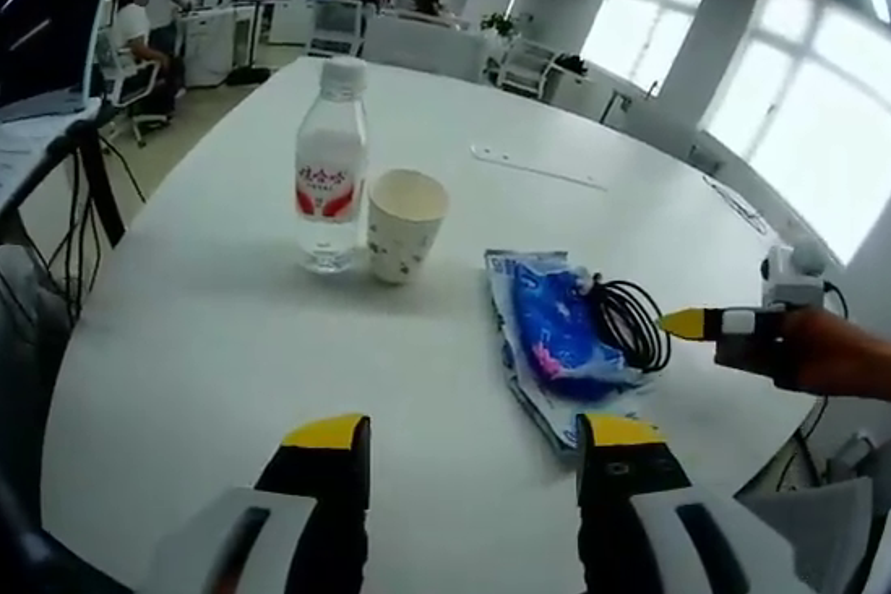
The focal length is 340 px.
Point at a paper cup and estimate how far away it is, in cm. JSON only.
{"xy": [404, 224], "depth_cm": 24.3}
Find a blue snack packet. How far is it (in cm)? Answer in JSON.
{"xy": [550, 340], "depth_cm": 27.5}
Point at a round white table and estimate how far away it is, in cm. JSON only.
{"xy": [189, 352], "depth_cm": 18.1}
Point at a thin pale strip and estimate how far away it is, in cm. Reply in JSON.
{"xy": [538, 166], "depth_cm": 60.5}
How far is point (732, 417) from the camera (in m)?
0.296
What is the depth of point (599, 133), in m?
1.028
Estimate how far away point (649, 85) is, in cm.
289.2
